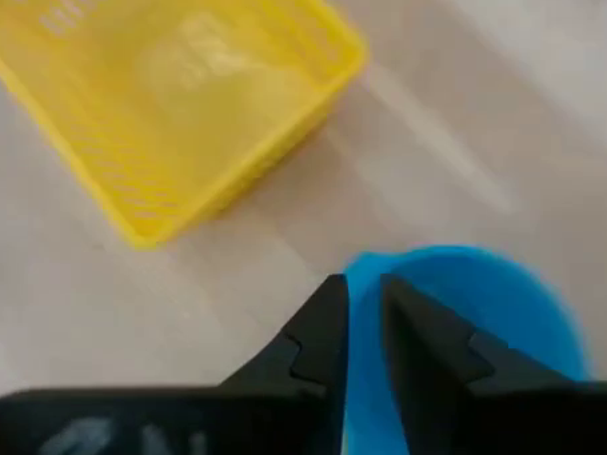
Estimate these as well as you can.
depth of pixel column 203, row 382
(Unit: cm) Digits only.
20.3

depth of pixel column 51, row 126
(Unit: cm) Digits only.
16.8

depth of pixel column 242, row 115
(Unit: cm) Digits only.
21.5

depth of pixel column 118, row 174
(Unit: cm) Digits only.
19.0

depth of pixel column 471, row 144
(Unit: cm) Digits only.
20.1

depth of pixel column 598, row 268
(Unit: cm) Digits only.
18.8

